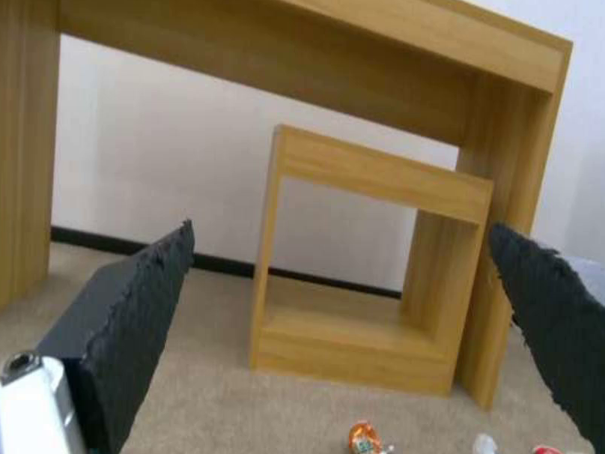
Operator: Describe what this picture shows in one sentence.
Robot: Two dark gripper fingers frame a view of a small open wooden frame standing beneath a larger wooden one on a beige carpet, with a few small items on the floor.
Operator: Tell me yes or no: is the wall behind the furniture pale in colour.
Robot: Yes, it is pale.
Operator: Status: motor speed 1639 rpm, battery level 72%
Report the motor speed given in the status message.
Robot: 1639 rpm
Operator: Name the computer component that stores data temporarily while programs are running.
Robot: RAM
Operator: Would you say the big wooden table seen at 313,37 is behind the small wooden shelf seen at 358,268, depth-wise, from the camera's view? Return a boolean.
Robot: False
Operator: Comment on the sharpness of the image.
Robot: Slightly soft, low resolution
Operator: Estimate depth: point 222,336. [centimetres]
Robot: 104 cm
